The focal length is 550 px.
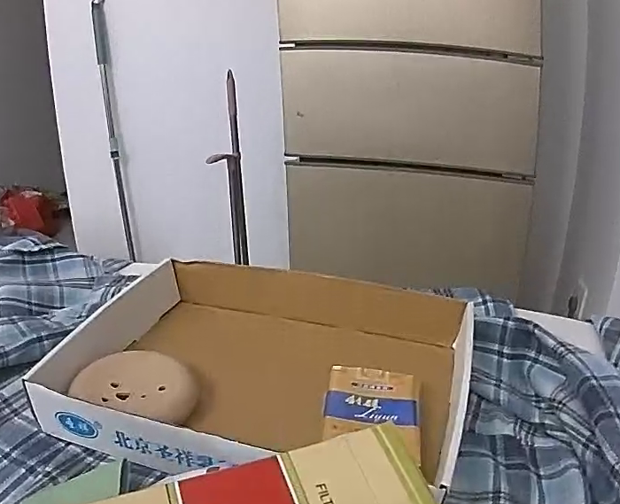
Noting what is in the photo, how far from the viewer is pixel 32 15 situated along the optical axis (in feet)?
10.267

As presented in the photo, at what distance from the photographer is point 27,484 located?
0.252 m

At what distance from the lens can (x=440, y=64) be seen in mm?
1030

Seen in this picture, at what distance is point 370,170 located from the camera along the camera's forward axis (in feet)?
3.729

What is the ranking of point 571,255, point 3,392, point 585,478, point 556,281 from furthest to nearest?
point 556,281 → point 571,255 → point 3,392 → point 585,478

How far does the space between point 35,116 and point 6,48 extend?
0.540m

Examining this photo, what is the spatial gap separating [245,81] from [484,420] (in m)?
1.488

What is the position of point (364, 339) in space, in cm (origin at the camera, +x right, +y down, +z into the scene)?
(4.1, 6.4, 39.9)

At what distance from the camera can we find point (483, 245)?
114.0 centimetres

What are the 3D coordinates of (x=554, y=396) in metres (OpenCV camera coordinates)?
(0.158, 0.083, 0.314)

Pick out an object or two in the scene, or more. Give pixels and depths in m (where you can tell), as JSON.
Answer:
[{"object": "small cigarette pack", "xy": [373, 407], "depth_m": 0.298}, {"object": "open cardboard box", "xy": [460, 362]}, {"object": "plaid shirt", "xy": [561, 469], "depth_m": 0.270}]

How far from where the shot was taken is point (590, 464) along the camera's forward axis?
0.261 meters

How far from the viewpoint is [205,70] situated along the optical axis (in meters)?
1.640

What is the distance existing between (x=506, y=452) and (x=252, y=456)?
155 mm

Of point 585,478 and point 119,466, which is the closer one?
point 119,466

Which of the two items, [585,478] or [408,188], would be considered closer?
[585,478]

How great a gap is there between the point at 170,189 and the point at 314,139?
2.691ft

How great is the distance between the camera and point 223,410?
12.60 inches
